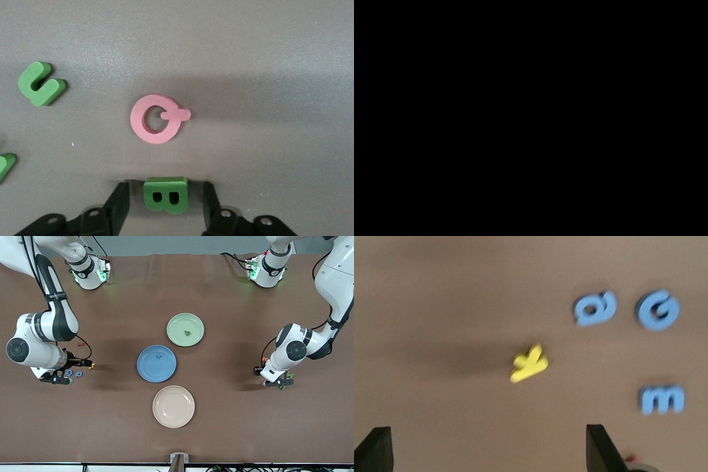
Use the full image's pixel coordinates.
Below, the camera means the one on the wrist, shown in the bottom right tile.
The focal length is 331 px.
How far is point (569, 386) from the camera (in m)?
0.299
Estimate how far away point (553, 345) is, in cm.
28.8
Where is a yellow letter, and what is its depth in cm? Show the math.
Location: (530, 364)
Endpoints: (512, 371), (543, 355)
Span in the image = √((543 - 512)² + (371 - 355)²) = 35 px
Actual span ≈ 3.2 cm
Depth = focal length × actual span / span in the image = 331 × 3.2 / 35 = 30.3 cm
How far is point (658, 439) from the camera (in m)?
0.313
